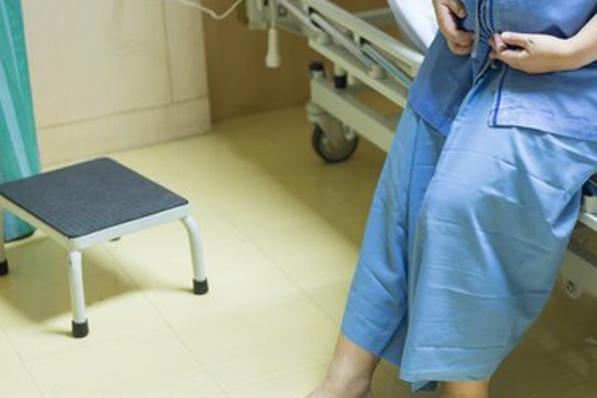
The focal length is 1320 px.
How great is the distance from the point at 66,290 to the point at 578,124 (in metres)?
1.24

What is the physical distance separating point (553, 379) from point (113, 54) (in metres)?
1.57

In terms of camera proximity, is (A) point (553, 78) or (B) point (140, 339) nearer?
(A) point (553, 78)

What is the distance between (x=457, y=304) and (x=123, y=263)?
1.04 m

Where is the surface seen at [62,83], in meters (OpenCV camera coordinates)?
(-0.61, -0.30, 3.44)

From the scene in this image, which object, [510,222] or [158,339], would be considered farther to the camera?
[158,339]

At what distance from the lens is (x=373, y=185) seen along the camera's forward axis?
10.9 feet

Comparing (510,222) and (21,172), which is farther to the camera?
(21,172)

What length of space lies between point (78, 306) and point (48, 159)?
0.97 metres

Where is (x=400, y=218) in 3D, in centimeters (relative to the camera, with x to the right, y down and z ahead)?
(18, 3, 226)

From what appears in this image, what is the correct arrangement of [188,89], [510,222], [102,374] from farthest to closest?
[188,89], [102,374], [510,222]

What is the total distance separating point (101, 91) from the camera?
3491 mm

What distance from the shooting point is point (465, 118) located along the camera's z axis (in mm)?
2187

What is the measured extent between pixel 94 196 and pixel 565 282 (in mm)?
993

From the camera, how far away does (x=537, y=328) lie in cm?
262

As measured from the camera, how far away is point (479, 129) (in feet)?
7.04

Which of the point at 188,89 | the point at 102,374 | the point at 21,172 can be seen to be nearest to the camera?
the point at 102,374

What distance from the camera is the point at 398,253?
2263 millimetres

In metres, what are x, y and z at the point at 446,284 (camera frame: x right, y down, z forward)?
(0.24, 0.14, 2.13)

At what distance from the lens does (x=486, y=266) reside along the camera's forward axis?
2122 millimetres

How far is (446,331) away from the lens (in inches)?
84.6

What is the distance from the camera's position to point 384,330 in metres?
2.29

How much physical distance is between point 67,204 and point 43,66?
796mm
